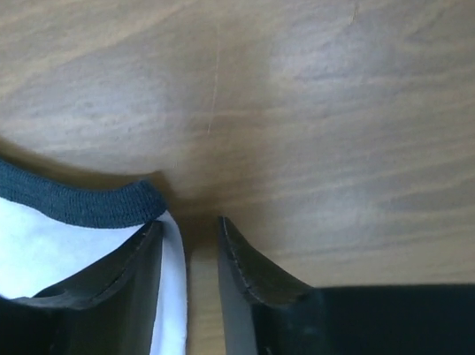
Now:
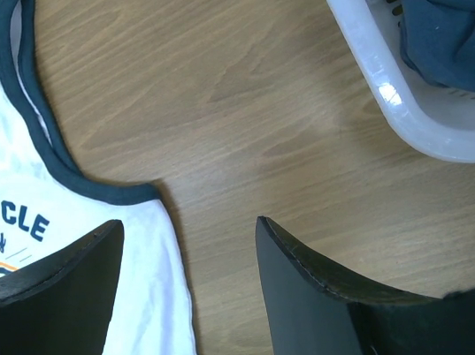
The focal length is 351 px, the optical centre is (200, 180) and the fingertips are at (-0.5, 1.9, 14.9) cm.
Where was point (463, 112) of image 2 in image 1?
out of view
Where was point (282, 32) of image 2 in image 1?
out of view
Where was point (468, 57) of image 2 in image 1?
out of view
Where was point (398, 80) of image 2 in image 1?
out of view
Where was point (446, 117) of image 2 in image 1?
out of view
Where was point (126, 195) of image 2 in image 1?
[94, 208]
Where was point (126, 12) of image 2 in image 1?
out of view
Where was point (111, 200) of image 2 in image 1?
[54, 211]
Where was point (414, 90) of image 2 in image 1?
out of view
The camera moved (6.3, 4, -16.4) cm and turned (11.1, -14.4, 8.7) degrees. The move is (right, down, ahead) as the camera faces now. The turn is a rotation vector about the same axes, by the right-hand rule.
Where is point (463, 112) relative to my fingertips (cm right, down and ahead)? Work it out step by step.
Same point in image 1: out of view, so can't triangulate
Depth ≈ 22.9 cm
Right of the camera ≈ 17.4 cm
Down from the camera ≈ -4.5 cm
Offset = (right, down, depth) - fingertips = (17.4, -4.5, 22.9) - (-0.5, 1.9, 14.9) = (17.9, -6.4, 8.0) cm
If I closed now, would that point be between the fingertips? no
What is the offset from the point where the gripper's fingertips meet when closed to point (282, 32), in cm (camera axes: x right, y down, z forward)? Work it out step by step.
Same point in image 1: out of view, so can't triangulate
Depth ≈ 26.5 cm
Right of the camera = (x - centre x) × depth / focal length = (282 - 200) × 26.5 / 351 = 6.2 cm
Down from the camera = (y - centre y) × depth / focal length = (32 - 180) × 26.5 / 351 = -11.2 cm
Offset = (right, down, depth) - fingertips = (6.2, -11.2, 26.5) - (-0.5, 1.9, 14.9) = (6.7, -13.1, 11.6) cm
If I closed now, would that point be between the fingertips? no
